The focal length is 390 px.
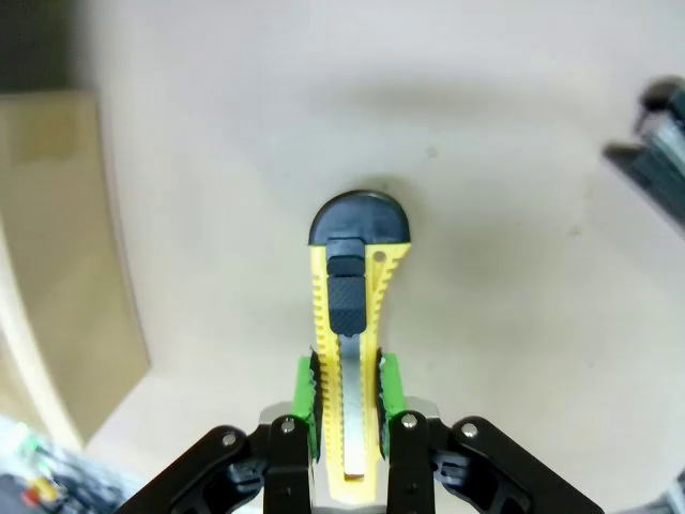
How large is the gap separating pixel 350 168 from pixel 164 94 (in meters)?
0.100

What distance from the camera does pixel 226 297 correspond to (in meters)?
0.205

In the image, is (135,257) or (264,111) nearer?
(264,111)

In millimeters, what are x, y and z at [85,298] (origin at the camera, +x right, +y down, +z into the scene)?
(-134, 16, 171)

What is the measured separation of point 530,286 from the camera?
0.182 m

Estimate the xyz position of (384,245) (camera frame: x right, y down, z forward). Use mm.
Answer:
(16, -8, 151)

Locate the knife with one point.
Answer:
[349, 321]

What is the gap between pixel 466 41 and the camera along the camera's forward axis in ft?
0.465

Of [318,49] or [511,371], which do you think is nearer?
[318,49]

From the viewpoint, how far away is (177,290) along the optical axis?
208 mm

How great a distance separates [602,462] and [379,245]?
0.835 feet

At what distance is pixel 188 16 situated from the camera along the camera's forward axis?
0.487ft

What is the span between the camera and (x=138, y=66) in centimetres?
16.0

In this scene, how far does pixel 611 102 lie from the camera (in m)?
0.141

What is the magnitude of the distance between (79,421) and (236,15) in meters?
0.214

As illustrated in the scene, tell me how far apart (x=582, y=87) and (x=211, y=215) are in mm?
191

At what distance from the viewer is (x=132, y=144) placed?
17.7 centimetres

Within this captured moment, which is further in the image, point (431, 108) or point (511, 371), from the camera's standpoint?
point (511, 371)
